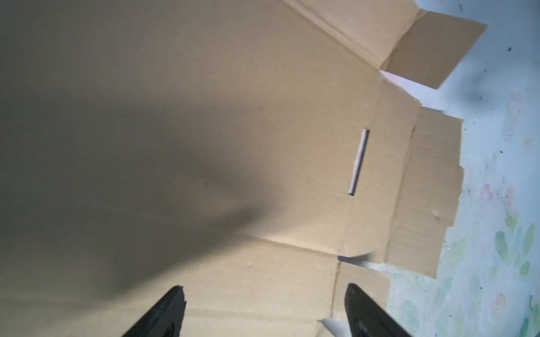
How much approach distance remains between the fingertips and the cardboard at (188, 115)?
Roughly 6.8 cm ahead of the tips.

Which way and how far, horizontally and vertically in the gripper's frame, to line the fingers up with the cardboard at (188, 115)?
You'd move 4.7 cm left and 7.0 cm up.

